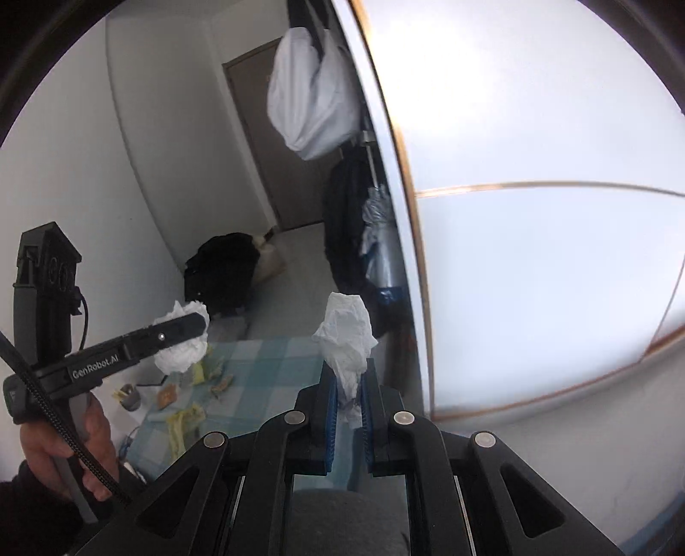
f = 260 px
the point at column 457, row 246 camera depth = 32.9cm
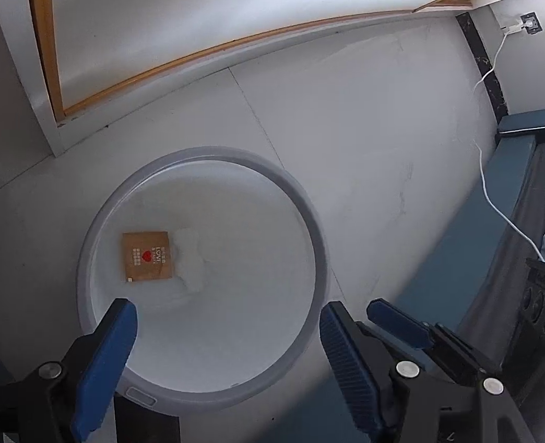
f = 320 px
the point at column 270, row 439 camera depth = 44.6cm
